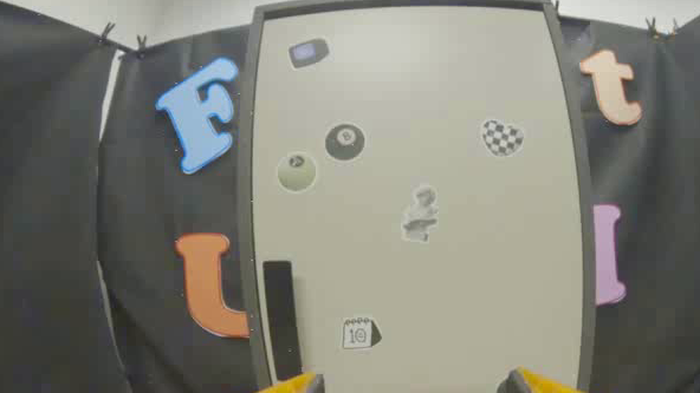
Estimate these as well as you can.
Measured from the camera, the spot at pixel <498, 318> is 34.8 centimeters away.
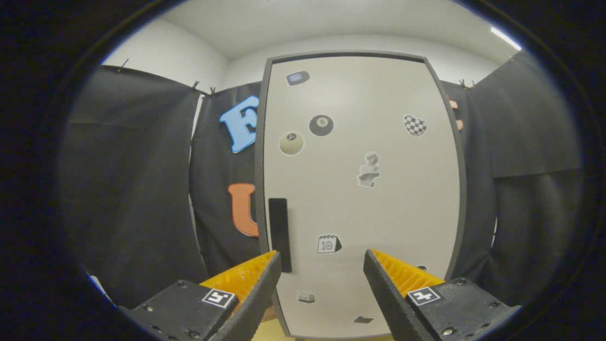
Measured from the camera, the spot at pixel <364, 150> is 26.8 centimeters away.
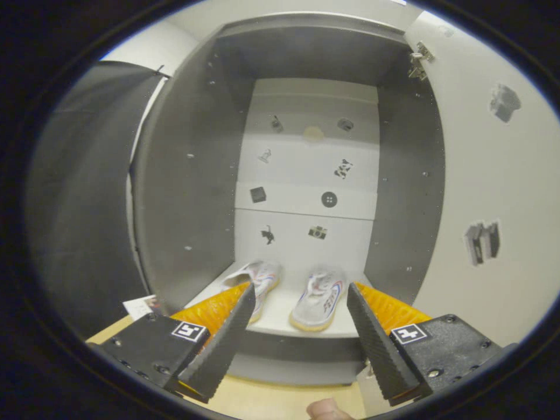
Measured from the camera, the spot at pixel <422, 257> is 18.4 centimeters away.
